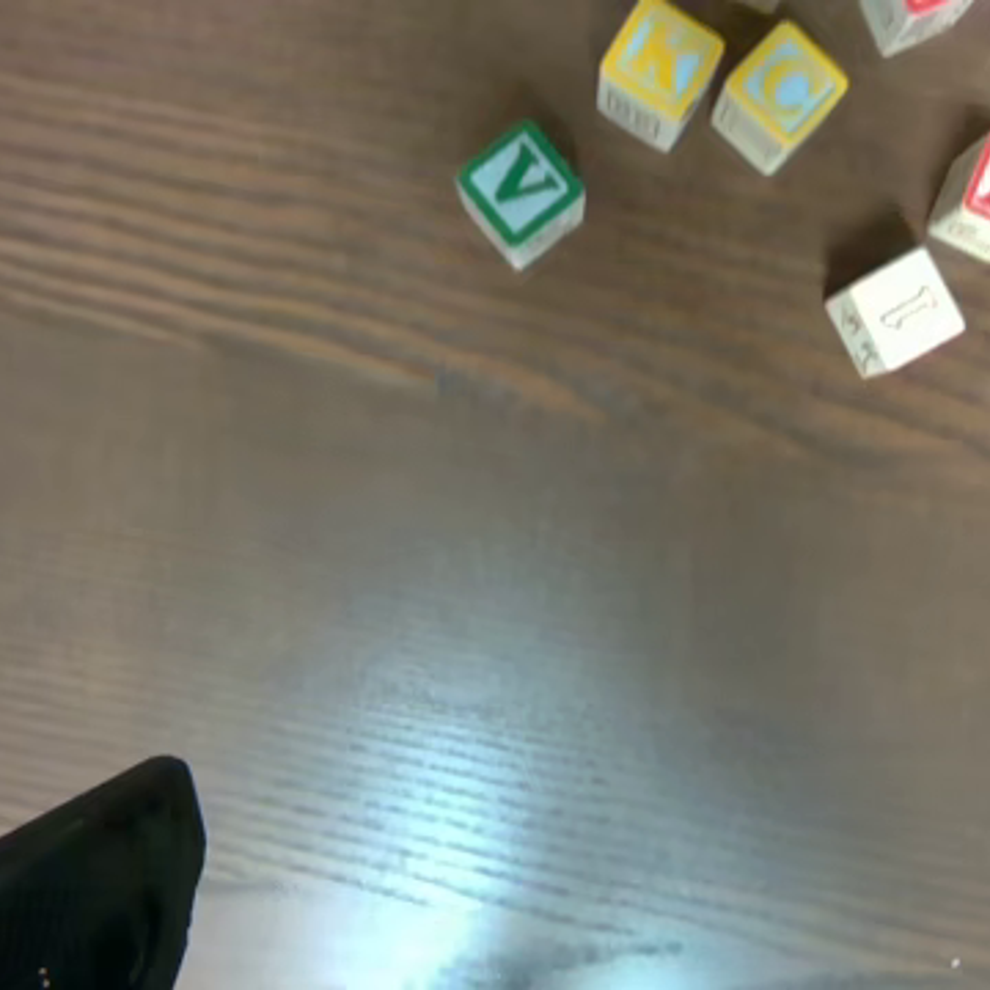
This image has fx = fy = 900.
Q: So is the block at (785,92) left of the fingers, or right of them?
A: The block at (785,92)? right.
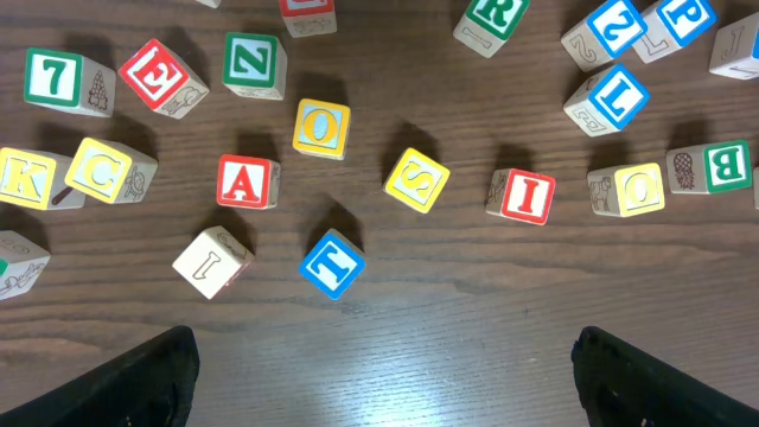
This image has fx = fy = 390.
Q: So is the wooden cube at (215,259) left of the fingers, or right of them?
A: The wooden cube at (215,259)? left.
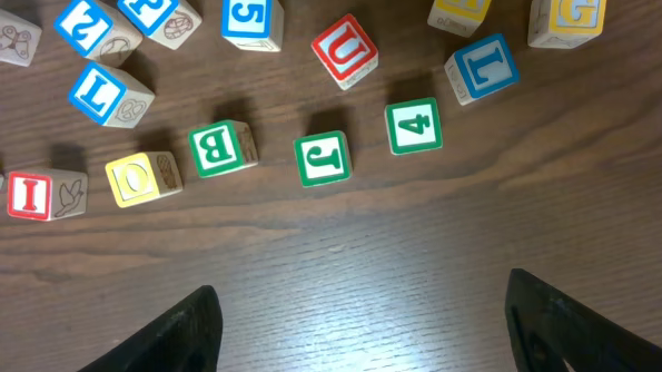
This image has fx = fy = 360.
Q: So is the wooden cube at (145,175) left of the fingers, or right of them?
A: The wooden cube at (145,175)? left.
